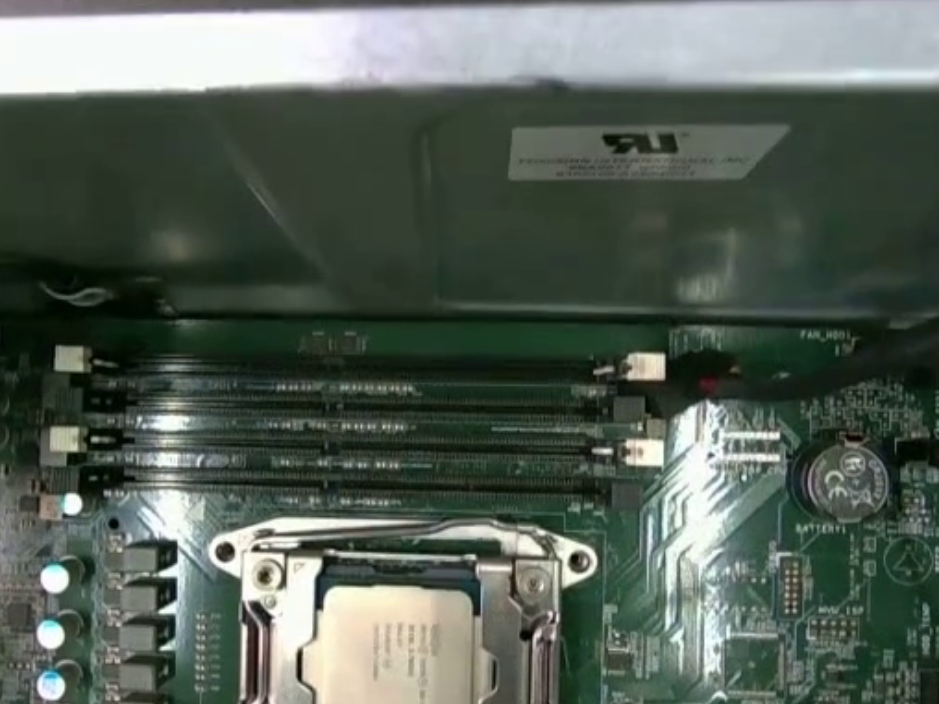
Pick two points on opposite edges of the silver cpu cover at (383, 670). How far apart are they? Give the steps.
True span ≈ 8.2 cm
Edges: (241, 669), (557, 673)
Span in pixels = √((557 - 241)² + (673 - 669)²) = 316 px
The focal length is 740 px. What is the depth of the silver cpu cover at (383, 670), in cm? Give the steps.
Depth = focal length × true span / span in pixels = 740 × 8.2 / 316 = 19.2 cm
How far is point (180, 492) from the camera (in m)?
0.200
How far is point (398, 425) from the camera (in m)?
0.195
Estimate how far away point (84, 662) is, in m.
0.201
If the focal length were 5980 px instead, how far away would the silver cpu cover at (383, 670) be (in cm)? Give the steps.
Depth = focal length × true span / span in pixels = 5980 × 8.2 / 316 = 155.2 cm
